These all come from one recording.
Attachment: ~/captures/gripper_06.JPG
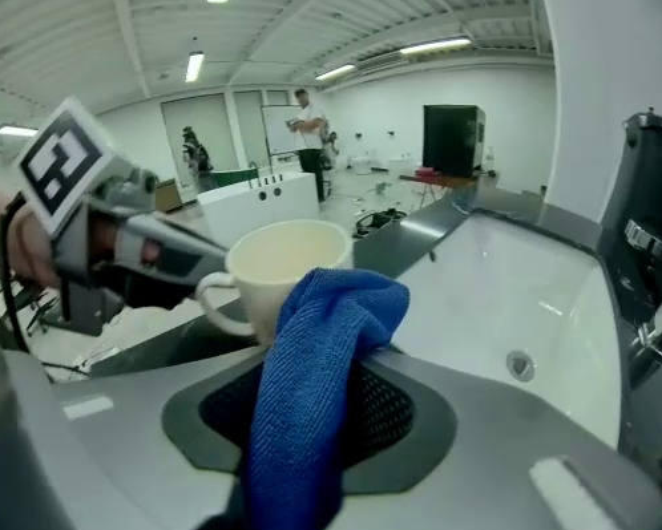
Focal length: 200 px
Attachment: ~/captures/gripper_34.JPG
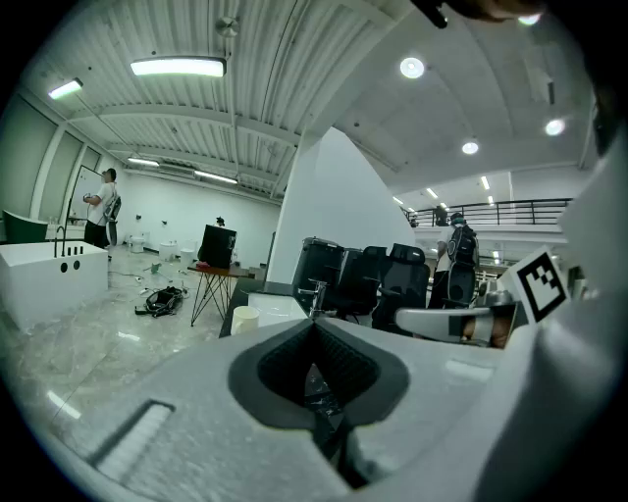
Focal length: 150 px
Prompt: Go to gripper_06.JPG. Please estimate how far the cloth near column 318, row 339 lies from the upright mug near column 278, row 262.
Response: Just about 0.085 meters.

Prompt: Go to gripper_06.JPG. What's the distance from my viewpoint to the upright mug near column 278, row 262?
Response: Somewhere near 0.147 meters.

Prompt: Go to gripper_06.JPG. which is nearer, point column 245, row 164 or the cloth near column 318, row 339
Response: The cloth near column 318, row 339.

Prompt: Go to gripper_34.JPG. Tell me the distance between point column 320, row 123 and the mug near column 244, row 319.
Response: Around 2.058 meters.

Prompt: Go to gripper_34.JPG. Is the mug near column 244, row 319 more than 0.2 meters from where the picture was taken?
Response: yes

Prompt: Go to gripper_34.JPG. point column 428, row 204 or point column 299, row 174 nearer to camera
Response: Point column 299, row 174 sits closer.

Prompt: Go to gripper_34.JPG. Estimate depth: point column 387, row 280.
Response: Close to 1.218 meters.

